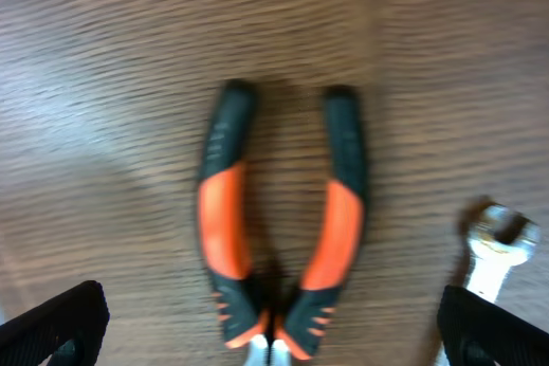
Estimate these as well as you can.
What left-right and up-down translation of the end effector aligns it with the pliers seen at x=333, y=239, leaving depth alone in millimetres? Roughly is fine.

Just 19 millimetres right and 10 millimetres up.

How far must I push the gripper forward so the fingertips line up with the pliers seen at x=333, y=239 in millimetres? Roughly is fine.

Around 15 millimetres to go.

